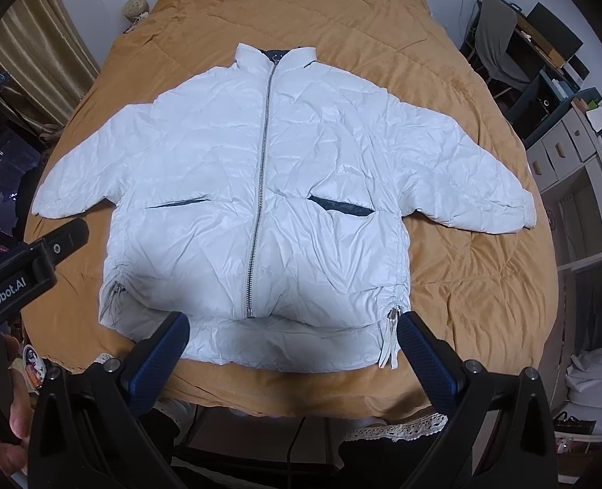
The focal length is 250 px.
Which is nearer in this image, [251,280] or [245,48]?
[251,280]

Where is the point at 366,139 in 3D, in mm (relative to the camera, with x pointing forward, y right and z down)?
(459, 136, -215)

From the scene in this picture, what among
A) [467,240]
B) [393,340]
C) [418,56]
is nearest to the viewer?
[393,340]

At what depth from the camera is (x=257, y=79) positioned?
518 mm

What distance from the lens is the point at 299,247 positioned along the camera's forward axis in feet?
1.359

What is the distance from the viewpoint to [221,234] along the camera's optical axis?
43.2 cm

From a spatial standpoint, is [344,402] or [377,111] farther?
[377,111]

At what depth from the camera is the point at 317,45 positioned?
0.612 m

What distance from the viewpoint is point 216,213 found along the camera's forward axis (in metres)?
0.444

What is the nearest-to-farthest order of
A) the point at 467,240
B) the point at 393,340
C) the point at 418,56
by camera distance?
the point at 393,340 < the point at 467,240 < the point at 418,56

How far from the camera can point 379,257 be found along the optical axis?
39.7 cm

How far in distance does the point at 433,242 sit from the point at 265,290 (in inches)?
13.54

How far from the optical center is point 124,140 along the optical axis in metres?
0.474

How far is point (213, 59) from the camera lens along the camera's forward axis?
0.575 metres

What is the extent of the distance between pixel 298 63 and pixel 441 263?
24.34 inches

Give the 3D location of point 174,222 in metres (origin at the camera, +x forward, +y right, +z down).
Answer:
(0.432, -0.246, -0.042)

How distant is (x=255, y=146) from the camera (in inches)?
19.11

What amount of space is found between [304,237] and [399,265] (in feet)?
0.561

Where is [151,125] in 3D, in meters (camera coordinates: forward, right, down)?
(0.489, -0.380, -0.306)

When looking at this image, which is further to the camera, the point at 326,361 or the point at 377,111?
the point at 377,111

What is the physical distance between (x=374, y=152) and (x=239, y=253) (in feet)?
1.063

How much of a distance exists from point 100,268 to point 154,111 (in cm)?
42.8

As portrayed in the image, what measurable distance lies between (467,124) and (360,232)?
0.512 metres
